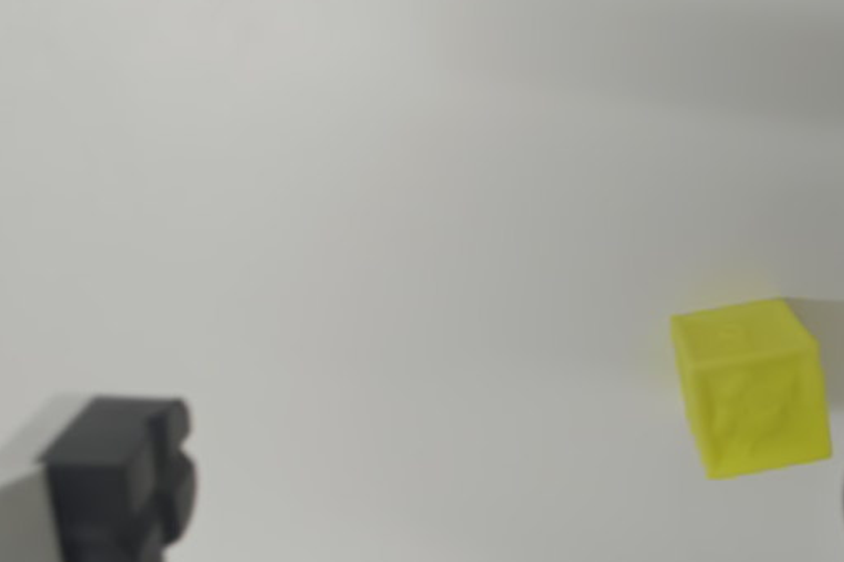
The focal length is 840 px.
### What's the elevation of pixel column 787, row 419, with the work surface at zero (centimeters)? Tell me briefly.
Pixel column 787, row 419 is 5.4 centimeters above the work surface.

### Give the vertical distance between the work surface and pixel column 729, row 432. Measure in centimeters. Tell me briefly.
Pixel column 729, row 432 is 5.4 centimeters above the work surface.

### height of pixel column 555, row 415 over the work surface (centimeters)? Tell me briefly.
Pixel column 555, row 415 is 0.0 centimeters above the work surface.

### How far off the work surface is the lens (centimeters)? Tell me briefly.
The lens's height over the work surface is 37.4 centimeters.

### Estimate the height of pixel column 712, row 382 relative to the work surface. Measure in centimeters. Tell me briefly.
Pixel column 712, row 382 is 5.3 centimeters above the work surface.

